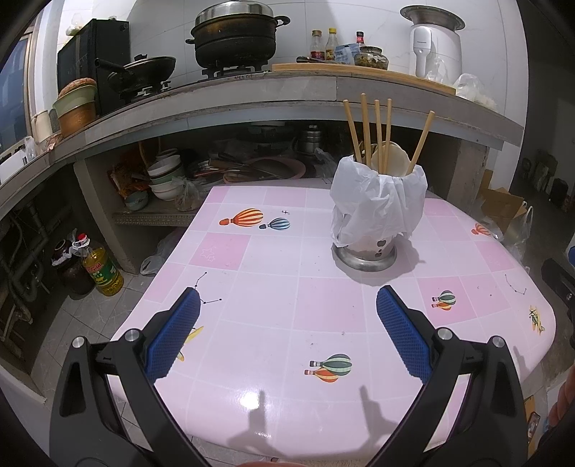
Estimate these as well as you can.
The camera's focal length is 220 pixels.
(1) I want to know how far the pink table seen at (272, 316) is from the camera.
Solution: 286 millimetres.
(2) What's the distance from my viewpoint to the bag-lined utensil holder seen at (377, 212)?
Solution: 253 millimetres.
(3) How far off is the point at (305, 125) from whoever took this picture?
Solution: 876 millimetres.
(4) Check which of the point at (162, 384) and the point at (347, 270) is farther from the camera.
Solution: The point at (347, 270).
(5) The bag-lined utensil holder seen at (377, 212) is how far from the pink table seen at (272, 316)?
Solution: 194 millimetres.
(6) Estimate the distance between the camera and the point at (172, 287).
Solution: 324 millimetres.
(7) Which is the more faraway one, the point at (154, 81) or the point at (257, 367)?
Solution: The point at (154, 81).
